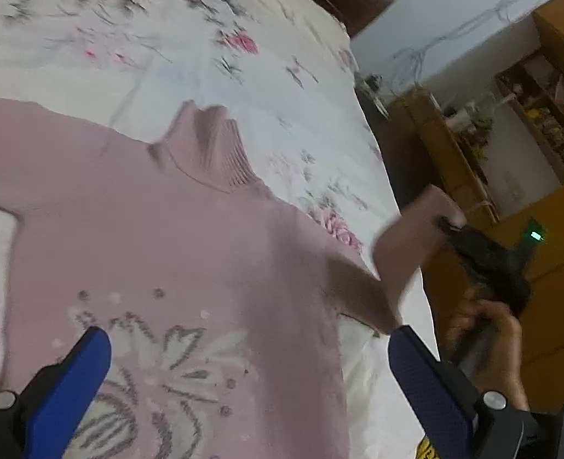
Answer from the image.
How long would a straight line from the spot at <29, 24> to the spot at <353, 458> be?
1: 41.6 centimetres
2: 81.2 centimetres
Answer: 2
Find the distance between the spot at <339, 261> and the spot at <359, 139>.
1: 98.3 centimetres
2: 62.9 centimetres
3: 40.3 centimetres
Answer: 2
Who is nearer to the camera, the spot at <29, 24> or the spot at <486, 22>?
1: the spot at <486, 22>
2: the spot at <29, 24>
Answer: 2
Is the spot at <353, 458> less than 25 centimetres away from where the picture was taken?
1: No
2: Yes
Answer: 1
